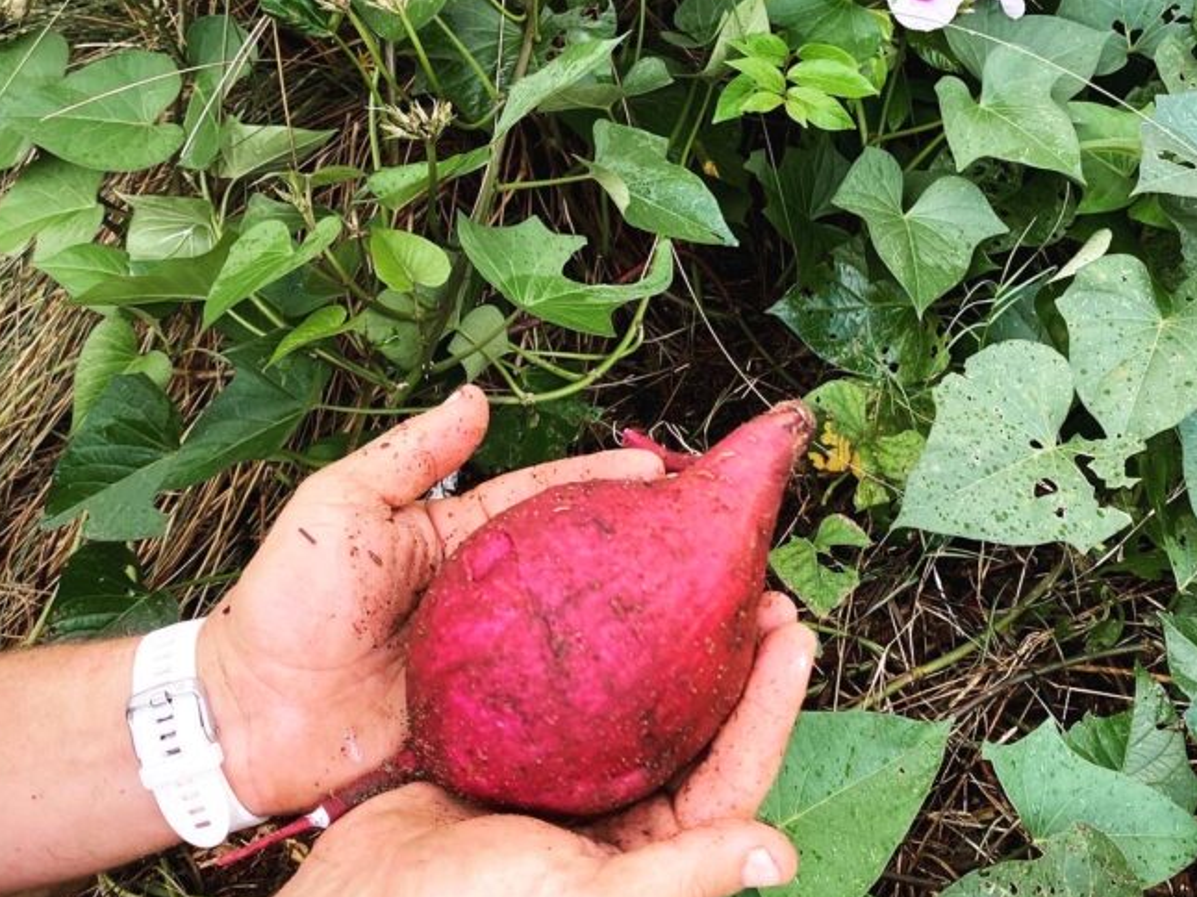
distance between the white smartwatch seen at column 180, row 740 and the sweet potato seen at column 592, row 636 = 7.2 inches.
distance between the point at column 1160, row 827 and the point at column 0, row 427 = 21.0 inches.
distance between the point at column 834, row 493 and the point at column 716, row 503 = 8.5 inches.
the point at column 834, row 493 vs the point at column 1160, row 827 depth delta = 6.1 inches.
